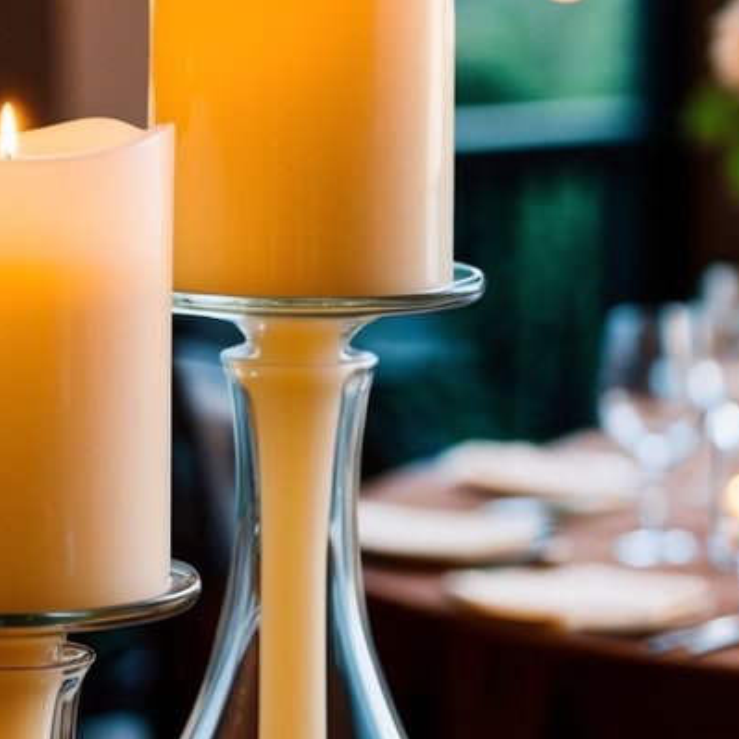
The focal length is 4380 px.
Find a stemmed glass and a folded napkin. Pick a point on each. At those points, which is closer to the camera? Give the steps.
Stemmed glass: pixel (651, 419), depth ≈ 293.2 cm
Folded napkin: pixel (584, 599), depth ≈ 264.4 cm
Compare the depths: 264.4 < 293.2
Answer: folded napkin
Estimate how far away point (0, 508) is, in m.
1.403
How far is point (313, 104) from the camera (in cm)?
149.3
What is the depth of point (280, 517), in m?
1.544
